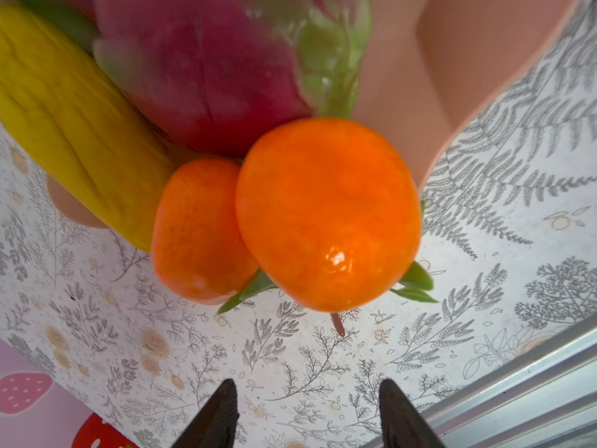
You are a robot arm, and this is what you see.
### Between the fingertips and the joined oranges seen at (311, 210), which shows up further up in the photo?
In the photo, the joined oranges seen at (311, 210) appears further up.

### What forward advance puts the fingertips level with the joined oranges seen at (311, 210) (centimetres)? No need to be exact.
Around 1cm to go.

